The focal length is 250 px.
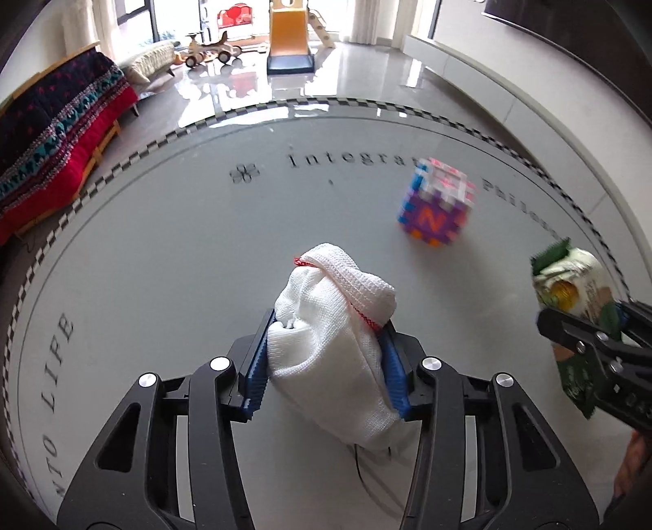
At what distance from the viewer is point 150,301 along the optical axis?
0.12 metres

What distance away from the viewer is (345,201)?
0.555ft

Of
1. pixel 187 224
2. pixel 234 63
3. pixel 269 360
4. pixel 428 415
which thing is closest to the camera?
pixel 428 415

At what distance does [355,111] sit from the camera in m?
0.24

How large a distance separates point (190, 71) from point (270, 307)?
8.738 feet

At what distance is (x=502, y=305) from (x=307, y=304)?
0.426 ft

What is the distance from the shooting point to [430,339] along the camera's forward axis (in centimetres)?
12.4

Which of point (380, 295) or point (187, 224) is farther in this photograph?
point (187, 224)

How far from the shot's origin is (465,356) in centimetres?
11.9

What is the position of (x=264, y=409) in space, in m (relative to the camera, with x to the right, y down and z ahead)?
(-0.030, 0.069, 0.101)

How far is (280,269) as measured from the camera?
139 mm

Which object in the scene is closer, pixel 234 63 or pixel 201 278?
pixel 201 278

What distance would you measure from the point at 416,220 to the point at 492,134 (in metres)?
1.59

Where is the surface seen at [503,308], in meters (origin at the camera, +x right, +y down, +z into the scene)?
(0.116, 0.032, 0.135)

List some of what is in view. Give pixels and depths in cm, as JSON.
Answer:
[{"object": "round white table", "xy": [163, 253], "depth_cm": 13.8}, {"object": "white knitted cloth", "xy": [334, 347], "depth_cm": 8.2}, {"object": "colourful foam puzzle cube", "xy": [434, 208], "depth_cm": 14.0}]

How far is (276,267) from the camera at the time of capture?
14.0 cm

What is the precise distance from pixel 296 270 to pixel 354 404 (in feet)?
0.20

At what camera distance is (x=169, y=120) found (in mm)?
1027
